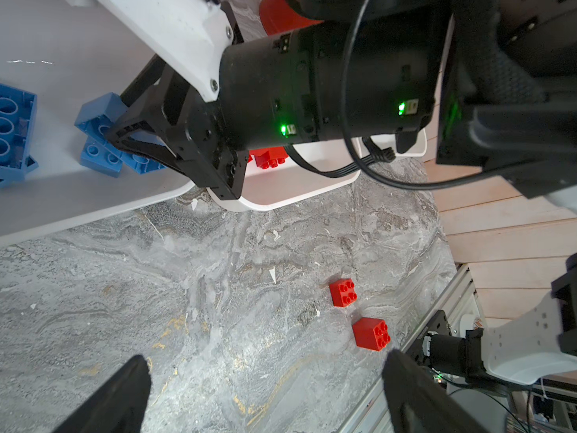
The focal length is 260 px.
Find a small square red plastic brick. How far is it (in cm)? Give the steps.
Pixel: (369, 330)
Endpoints: (355, 337), (387, 330)
Apparent span = √((387 - 355)² + (337 - 330)²) = 33 px
True span ≈ 4.7 cm
Depth = focal length × true span / apparent span = 260 × 4.7 / 33 = 37.0 cm
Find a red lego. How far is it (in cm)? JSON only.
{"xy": [272, 156], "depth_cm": 33.3}
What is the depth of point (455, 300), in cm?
61.9
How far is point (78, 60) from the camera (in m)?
0.247
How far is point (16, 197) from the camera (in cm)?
21.1
